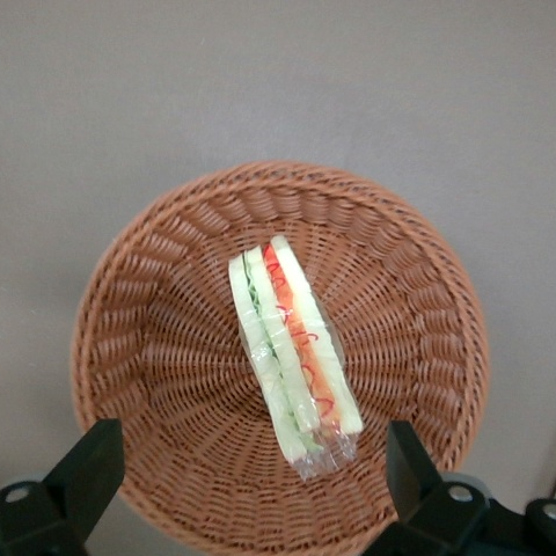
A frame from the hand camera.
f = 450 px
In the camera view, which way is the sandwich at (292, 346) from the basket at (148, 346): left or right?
Right.
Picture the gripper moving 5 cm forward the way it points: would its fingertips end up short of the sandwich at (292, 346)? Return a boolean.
True
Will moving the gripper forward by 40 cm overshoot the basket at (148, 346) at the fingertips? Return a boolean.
True
